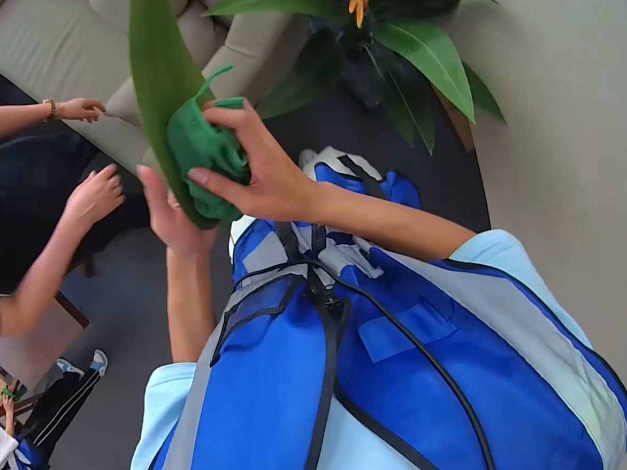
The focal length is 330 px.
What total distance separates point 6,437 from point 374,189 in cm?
204.3

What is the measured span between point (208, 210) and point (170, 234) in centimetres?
5.0

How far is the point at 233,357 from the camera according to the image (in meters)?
0.27

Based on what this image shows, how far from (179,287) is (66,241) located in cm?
29.9

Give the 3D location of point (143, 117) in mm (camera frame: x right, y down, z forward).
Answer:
(-141, -107, 245)

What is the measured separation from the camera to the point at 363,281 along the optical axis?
355 millimetres

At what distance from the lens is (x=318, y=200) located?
1.131 feet

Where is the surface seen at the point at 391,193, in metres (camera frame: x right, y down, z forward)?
(0.115, -0.060, 0.471)

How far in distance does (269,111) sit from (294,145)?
1079mm

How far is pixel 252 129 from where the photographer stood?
0.942 feet

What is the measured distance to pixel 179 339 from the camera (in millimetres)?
388

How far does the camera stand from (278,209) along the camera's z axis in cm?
32.4

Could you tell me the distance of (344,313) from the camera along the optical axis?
10.44 inches

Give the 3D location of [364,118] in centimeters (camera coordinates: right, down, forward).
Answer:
(24.4, -51.4, 139.2)

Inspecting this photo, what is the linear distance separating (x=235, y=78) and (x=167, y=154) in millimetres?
515

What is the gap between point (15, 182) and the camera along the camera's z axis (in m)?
0.44

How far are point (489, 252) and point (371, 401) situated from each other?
213mm

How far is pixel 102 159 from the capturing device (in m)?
0.94
